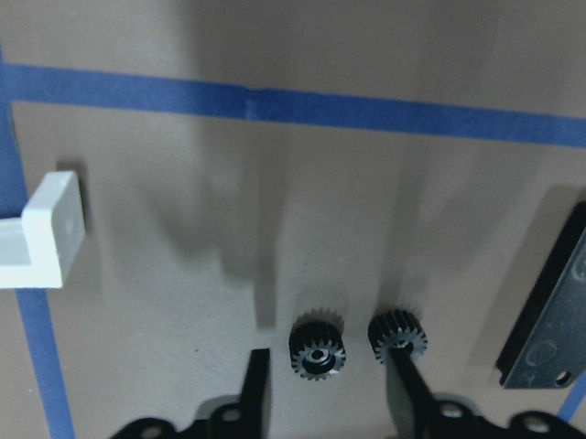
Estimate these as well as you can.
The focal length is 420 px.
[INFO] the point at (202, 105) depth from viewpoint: 5.0 in.
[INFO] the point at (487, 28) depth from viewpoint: 5.0 in.
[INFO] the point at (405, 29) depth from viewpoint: 4.9 in.
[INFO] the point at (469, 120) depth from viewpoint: 5.5 in.
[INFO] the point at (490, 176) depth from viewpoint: 5.9 in.
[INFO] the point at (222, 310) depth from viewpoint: 6.5 in.
